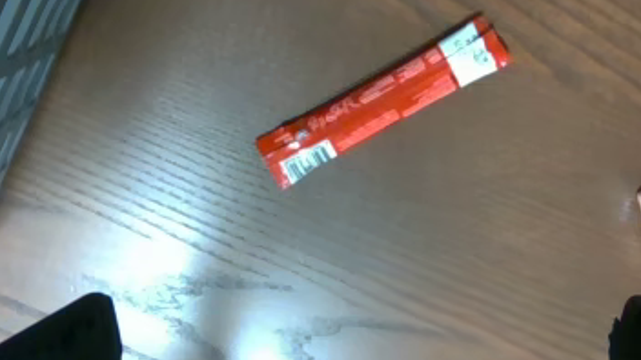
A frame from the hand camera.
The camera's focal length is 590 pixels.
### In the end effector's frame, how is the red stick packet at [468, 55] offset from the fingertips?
right 6.4 cm, then down 5.0 cm, then forward 26.3 cm

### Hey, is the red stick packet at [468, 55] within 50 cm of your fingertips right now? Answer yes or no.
yes

